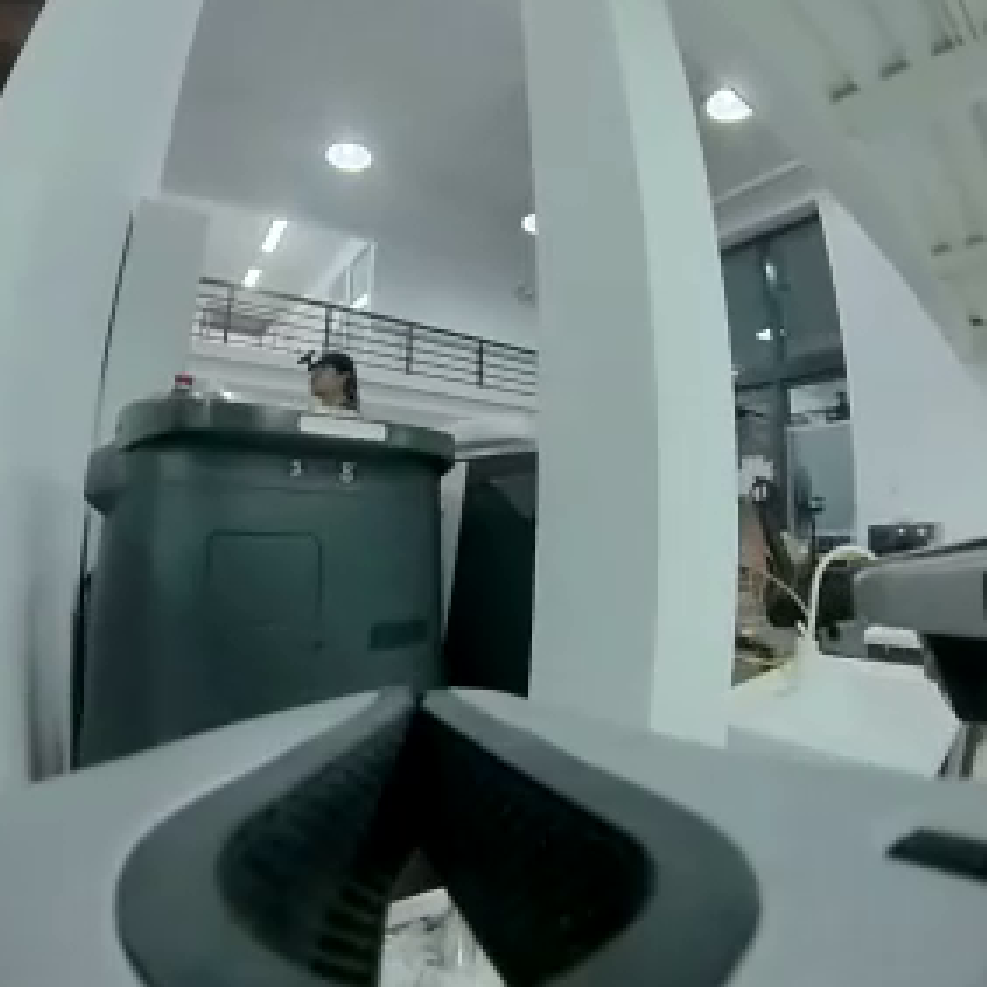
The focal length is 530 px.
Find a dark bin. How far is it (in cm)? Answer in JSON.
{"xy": [267, 568], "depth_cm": 69.0}
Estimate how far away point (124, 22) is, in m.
0.65
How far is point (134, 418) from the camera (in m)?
0.66
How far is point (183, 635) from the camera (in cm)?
62.8
